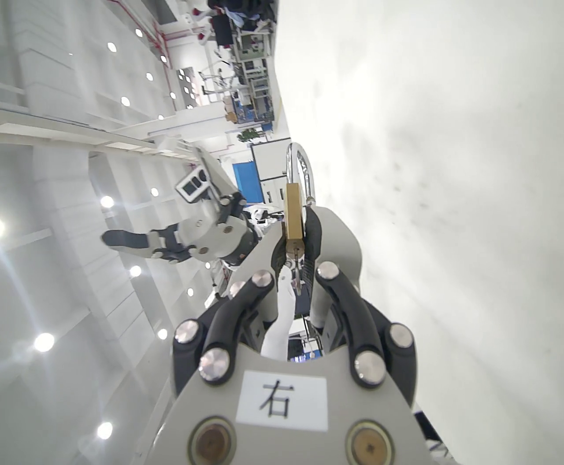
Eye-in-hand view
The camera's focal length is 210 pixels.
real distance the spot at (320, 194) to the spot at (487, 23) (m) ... 0.371
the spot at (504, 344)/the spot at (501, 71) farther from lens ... spot at (504, 344)
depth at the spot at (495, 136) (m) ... 0.103
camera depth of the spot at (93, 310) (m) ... 3.295
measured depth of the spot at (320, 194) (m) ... 0.456
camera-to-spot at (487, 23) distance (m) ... 0.088
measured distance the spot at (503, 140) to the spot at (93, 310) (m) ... 4.860
